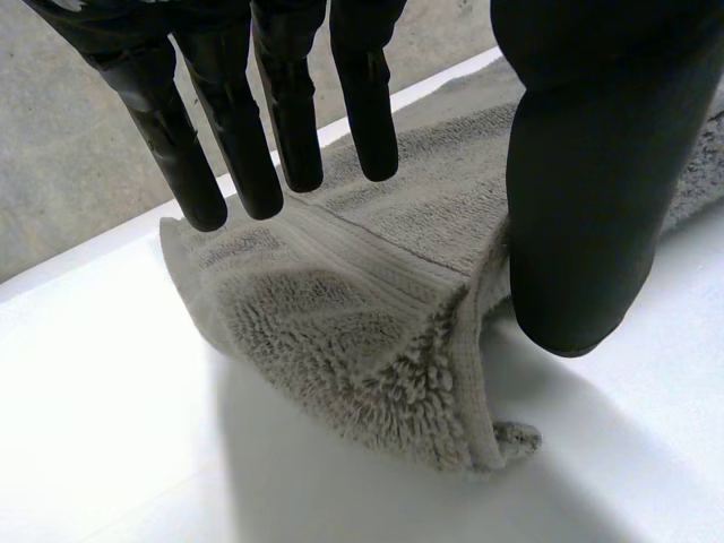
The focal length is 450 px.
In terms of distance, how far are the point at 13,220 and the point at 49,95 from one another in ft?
0.534

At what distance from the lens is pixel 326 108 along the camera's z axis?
643 millimetres

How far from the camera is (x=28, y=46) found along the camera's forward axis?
1.652ft

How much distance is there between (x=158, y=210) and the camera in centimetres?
59.4

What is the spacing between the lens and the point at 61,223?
0.575 meters

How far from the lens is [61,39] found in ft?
1.678

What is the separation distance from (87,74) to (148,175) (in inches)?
5.25

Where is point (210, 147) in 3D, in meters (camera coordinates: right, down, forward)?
(-0.208, -0.174, 0.604)

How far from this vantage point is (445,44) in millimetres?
673

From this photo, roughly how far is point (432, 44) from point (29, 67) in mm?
526

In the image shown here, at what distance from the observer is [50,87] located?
1.714 feet

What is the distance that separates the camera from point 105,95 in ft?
1.785

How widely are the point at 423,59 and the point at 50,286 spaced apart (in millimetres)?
581

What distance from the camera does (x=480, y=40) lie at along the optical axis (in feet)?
2.263

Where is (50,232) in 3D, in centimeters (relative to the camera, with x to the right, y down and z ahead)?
(-40.8, -5.6, 57.4)

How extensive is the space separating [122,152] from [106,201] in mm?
70

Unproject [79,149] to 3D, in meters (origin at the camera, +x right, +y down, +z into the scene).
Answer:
(-0.357, -0.158, 0.555)
